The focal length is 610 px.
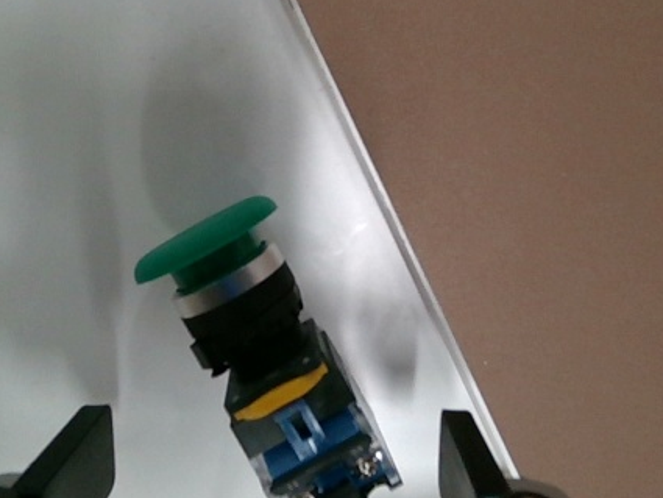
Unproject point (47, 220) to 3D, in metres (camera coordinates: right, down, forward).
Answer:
(-0.077, -0.008, 0.162)

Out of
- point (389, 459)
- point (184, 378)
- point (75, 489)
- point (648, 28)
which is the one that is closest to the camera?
point (75, 489)

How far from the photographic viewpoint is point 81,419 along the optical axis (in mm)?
143

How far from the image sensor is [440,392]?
178 millimetres

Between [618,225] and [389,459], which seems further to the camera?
[618,225]

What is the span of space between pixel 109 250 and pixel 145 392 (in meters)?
0.041

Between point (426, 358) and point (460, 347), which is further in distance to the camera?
point (460, 347)

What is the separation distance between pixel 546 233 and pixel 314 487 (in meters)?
0.158

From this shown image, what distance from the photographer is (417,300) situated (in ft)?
0.565

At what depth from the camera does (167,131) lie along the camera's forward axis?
162 millimetres

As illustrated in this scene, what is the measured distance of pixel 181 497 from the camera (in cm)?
17.8

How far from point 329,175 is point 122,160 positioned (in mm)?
57

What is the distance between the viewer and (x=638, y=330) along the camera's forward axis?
268 mm

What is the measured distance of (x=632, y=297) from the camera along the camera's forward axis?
0.870 ft

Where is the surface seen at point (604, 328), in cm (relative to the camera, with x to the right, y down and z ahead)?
(11.9, 3.4, 26.6)

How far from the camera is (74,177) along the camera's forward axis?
0.161 metres

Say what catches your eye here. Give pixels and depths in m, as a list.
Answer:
- button (259,355): 0.144 m

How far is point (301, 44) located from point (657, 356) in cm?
20.5
